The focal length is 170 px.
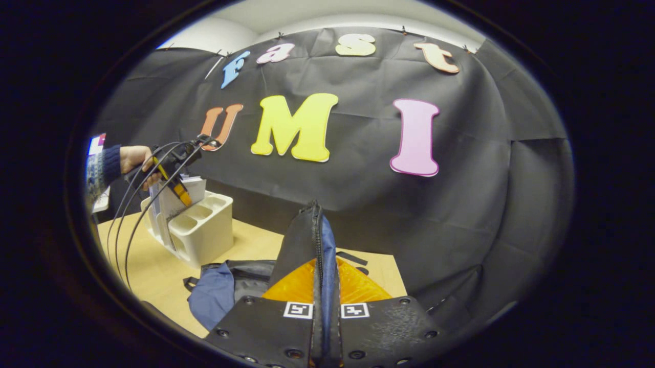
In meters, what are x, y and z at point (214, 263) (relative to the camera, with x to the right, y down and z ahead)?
(-0.300, 0.200, 0.356)

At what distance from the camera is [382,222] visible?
55.3 centimetres

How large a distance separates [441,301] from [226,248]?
3.106ft

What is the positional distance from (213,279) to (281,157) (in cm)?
52.5

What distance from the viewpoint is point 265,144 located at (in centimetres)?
62.3

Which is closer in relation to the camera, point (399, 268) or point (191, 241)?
point (191, 241)

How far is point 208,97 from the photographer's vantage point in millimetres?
681

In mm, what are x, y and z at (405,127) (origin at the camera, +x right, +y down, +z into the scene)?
(263, -263, 443)

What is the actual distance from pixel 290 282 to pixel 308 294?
18 mm

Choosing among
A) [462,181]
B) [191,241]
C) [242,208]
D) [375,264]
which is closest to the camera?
[191,241]

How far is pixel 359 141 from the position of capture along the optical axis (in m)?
0.516

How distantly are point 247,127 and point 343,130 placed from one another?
0.428m

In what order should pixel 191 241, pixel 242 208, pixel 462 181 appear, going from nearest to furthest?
pixel 191 241, pixel 462 181, pixel 242 208

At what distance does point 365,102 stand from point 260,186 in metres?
0.543

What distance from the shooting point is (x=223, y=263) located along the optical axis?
0.352 metres

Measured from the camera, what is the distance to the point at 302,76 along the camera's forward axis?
0.534 m

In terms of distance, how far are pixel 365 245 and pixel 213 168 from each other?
2.689ft

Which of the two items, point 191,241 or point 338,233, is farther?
point 338,233

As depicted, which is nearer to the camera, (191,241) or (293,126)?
(191,241)

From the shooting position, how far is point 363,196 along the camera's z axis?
0.541m

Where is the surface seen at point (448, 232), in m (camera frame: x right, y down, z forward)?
(0.440, 0.132, 0.460)

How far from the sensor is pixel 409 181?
1.577 feet

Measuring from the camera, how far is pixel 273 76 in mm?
563
